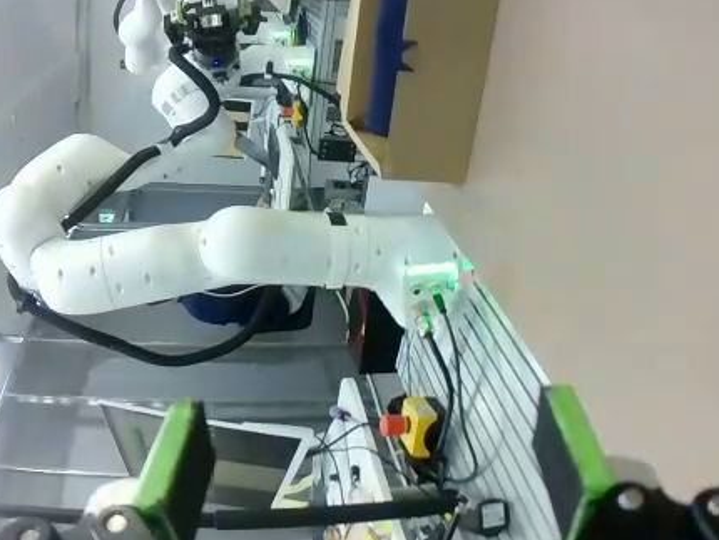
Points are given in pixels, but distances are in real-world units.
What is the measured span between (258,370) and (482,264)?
3.780 meters

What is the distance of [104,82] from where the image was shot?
16.850ft

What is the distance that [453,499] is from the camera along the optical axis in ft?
2.167

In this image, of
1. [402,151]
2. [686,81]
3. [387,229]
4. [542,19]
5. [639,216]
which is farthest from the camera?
[387,229]

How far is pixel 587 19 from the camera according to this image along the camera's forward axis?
14.58 inches

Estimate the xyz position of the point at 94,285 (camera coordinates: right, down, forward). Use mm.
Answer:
(-374, 24, 791)

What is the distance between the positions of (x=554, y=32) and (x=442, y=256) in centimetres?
49.6

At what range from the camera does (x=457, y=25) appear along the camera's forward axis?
0.502 m

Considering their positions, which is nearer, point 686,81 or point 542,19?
point 686,81

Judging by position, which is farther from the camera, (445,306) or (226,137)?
(226,137)

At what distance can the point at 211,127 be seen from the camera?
101.2 cm

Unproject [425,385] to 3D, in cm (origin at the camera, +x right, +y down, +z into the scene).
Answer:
(11.8, 20.6, 105.3)

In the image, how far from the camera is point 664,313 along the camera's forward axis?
12.21 inches

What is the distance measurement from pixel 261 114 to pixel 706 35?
301.4 cm

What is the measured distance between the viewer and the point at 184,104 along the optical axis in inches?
39.79

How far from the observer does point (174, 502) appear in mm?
107

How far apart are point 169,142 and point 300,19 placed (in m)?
1.771
